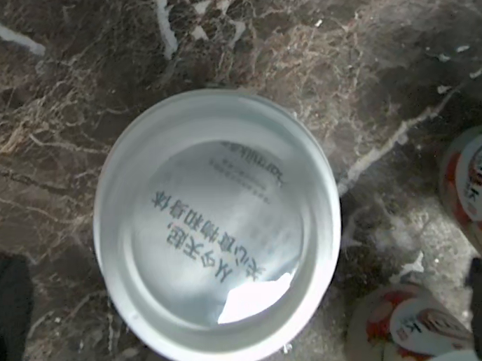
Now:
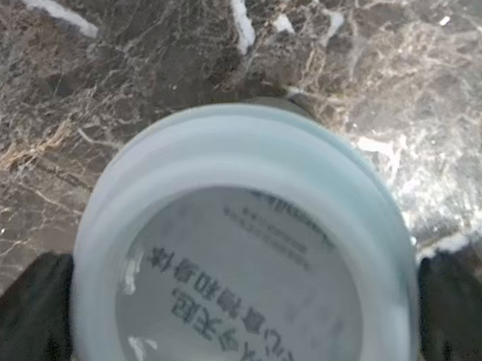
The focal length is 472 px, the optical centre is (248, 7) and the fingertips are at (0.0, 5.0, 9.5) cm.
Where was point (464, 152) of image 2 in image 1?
[339, 120]
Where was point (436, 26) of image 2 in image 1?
[313, 27]
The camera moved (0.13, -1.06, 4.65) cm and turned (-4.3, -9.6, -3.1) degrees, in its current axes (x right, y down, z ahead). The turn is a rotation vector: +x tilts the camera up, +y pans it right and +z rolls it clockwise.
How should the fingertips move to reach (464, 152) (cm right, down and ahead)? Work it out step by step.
Match in image 1: (339, 120)
Lens distortion: small
Without the rotation = (339, 120) rotated by (4.3, 9.6, 3.1) degrees = (417, 94)
Parallax in y = 94 - 152 = -58 px
Pixels from centre = 94 - 7 = 87 px
Depth = (focal length · move down - pixels from centre · move ahead) / parallax = (472 · (-1.06) - 87 · 4.65) / (-58) = (-500.32 - 404.55) / (-58) = -904.87 / (-58) = 15.6 cm
Right of the camera ≈ 7.1 cm
Down from the camera ≈ 4.5 cm
From the fingertips = (right, down, depth) - fingertips = (7.1, 4.5, 15.6) - (0.0, 5.0, 9.5) = (7.1, -0.5, 6.1) cm
Between the fingers? no
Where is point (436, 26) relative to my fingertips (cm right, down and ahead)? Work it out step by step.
Match in image 1: (313, 27)
Lens distortion: small
Without the rotation = (313, 27) rotated by (4.3, 9.6, 3.1) degrees = (396, -3)
Parallax in x = 396 - 436 = -40 px
Pixels from centre = 396 - 248 = 148 px
Depth = (focal length · move right - pixels from centre · move ahead) / parallax = (472 · 0.13 - 148 · 4.65) / (-40) = (61.36 - 688.2) / (-40) = -626.84 / (-40) = 15.7 cm
Right of the camera = (x - centre x) · depth / focal length = (436 - 248) · 15.7 / 472 = 6.3 cm
Down from the camera = (y - centre y) · depth / focal length = (26 - 7) · 15.7 / 472 = 0.6 cm
From the fingertips = (right, down, depth) - fingertips = (6.3, 0.6, 15.7) - (0.0, 5.0, 9.5) = (6.3, -4.4, 6.2) cm
Between the fingers? no
